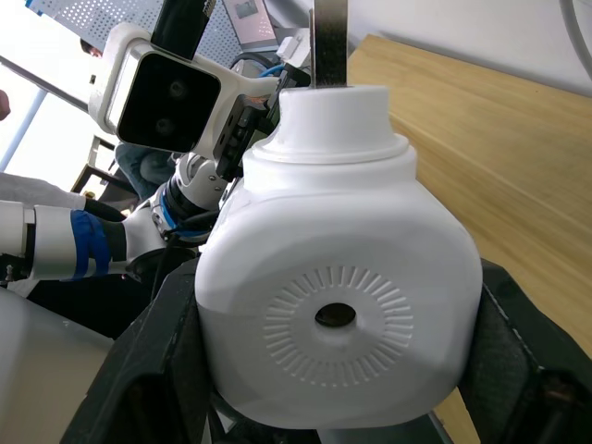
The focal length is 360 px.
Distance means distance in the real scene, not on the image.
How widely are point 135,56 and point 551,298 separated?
33.2 cm

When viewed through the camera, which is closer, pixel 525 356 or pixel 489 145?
pixel 525 356

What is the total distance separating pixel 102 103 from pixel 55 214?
196mm

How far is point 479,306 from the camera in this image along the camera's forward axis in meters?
0.07

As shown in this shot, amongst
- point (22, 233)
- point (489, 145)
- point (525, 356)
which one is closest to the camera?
point (525, 356)

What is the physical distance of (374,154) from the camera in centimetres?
6.7

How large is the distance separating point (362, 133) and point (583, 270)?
0.31 metres

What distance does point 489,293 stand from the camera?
7.2 centimetres

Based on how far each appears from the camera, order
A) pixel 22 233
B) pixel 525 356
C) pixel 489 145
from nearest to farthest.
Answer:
pixel 525 356
pixel 22 233
pixel 489 145

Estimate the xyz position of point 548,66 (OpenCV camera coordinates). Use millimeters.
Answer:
(260, -158, 367)

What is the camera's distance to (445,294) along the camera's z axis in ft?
0.23

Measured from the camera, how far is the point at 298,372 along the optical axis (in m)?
0.08

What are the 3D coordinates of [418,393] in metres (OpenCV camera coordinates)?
(0.026, 0.038, 0.077)

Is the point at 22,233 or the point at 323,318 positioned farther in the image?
the point at 22,233

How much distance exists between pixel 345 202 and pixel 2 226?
305 millimetres

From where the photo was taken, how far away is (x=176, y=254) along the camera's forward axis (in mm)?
359

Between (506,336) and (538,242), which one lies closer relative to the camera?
(506,336)

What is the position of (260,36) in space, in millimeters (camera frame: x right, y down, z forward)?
(-104, -536, 1050)

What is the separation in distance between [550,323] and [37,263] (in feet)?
1.07

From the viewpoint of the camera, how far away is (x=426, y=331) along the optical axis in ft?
0.24

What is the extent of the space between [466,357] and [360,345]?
0.079 ft

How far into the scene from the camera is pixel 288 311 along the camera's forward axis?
0.236 ft

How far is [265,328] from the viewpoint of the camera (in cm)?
7.3
